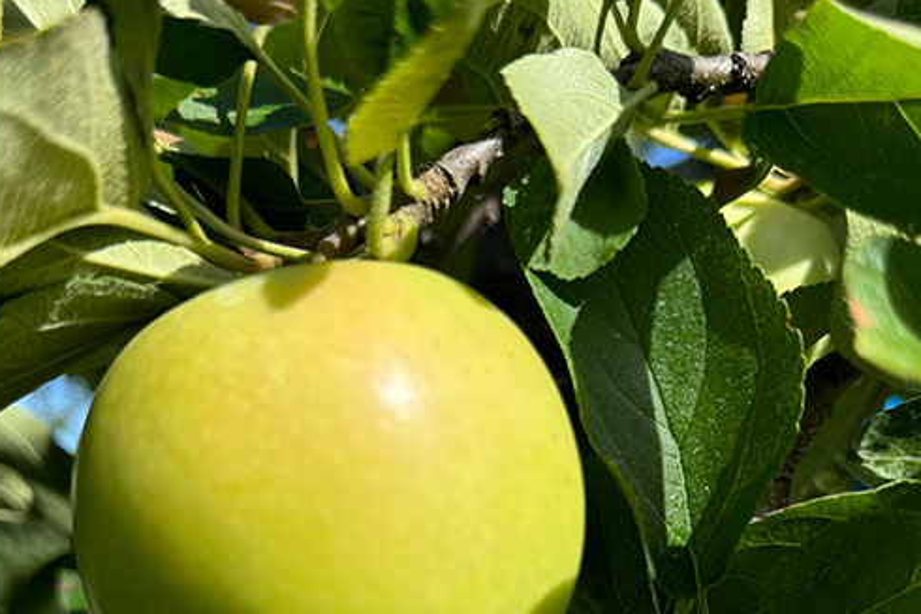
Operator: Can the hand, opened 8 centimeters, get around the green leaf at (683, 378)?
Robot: Yes
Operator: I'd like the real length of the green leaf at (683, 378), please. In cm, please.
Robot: Somewhere around 7.1 centimeters.
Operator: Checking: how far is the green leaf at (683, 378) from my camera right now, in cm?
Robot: Around 35.2 centimeters.
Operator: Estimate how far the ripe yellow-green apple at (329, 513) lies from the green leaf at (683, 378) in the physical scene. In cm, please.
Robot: Approximately 7.8 centimeters.
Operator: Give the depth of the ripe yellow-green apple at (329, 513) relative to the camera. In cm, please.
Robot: 30.8 centimeters from the camera.
